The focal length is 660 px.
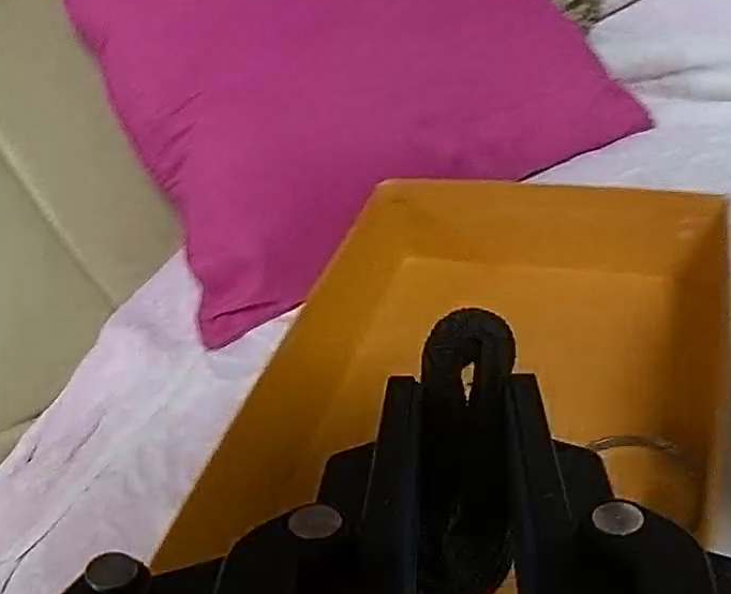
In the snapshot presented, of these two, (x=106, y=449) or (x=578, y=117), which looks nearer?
(x=106, y=449)

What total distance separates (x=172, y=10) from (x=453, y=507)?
1.219ft

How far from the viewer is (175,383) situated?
0.395 m

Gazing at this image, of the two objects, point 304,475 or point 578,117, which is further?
point 578,117

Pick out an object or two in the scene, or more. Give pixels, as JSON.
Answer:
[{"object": "open orange box", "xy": [711, 306]}, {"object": "thick black band", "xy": [470, 456]}, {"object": "thin wire-like ring", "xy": [641, 442]}]

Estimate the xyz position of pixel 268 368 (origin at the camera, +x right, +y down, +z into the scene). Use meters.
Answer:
(-0.045, 0.033, 0.302)

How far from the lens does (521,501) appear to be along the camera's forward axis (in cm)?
8.6

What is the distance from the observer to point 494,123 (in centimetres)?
43.6

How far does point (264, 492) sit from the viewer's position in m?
0.305

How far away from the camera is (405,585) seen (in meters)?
0.074

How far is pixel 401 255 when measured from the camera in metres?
0.415

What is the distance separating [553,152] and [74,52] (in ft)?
1.217

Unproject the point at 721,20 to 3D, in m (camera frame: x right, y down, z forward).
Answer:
(0.349, -0.269, 0.540)

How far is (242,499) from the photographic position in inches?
11.46

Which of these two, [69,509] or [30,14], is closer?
[69,509]

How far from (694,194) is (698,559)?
0.912ft

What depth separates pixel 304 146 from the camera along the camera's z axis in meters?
0.384

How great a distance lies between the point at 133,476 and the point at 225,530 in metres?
0.102
